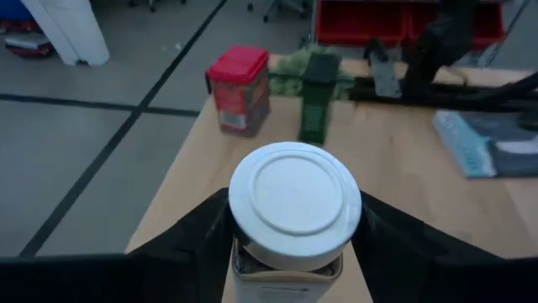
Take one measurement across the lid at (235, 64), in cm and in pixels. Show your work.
True size: about 4.8 cm
Edge pixels: (216, 62), (263, 67)
Size in the image = sqrt((263 - 216)^2 + (67 - 62)^2) = 47 px
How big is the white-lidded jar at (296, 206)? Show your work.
True size: about 4.3 cm
Edge pixels: (230, 206), (361, 206)
Size in the image = 361 - 230 = 131 px
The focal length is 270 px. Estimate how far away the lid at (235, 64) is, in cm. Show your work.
Distance from the camera = focal length * true size / size in the image = 270 * 4.8 / 47 = 27.6 cm
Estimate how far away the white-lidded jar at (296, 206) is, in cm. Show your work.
Distance from the camera = focal length * true size / size in the image = 270 * 4.3 / 131 = 8.9 cm
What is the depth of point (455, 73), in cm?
65.1
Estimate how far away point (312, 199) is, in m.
0.089
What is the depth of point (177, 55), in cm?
234.0
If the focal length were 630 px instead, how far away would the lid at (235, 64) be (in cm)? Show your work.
Distance from the camera = focal length * true size / size in the image = 630 * 4.8 / 47 = 64.3 cm
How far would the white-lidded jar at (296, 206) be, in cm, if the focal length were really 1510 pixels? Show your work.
Distance from the camera = focal length * true size / size in the image = 1510 * 4.3 / 131 = 49.6 cm
